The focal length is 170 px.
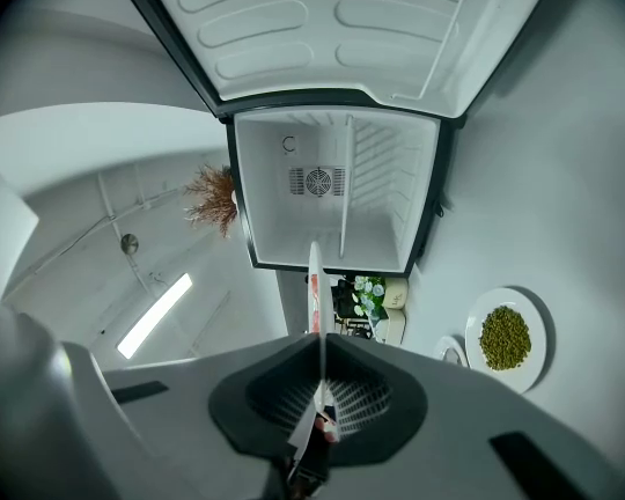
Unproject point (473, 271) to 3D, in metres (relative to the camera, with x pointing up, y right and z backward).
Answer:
(-0.038, 0.285, -0.237)

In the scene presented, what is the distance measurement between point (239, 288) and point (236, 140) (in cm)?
379.7

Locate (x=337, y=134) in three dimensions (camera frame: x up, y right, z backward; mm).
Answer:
(344, 69, -463)

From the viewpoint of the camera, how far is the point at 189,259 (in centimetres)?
254.9

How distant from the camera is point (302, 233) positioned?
61.6cm

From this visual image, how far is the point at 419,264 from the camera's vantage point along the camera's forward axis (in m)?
0.456

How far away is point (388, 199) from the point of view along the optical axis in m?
0.545

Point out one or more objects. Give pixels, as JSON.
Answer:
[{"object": "small plate", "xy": [528, 314]}]

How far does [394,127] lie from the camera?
0.373 m

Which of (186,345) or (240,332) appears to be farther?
(240,332)

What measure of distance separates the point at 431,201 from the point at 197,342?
12.279 feet

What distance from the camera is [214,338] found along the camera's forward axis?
10.399ft

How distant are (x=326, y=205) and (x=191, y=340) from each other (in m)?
3.354

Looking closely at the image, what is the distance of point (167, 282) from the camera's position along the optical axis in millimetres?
2089

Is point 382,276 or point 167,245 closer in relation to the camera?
point 382,276

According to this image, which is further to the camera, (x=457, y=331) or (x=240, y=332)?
(x=240, y=332)

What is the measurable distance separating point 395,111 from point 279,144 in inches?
14.36

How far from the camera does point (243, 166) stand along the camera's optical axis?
36.6 cm
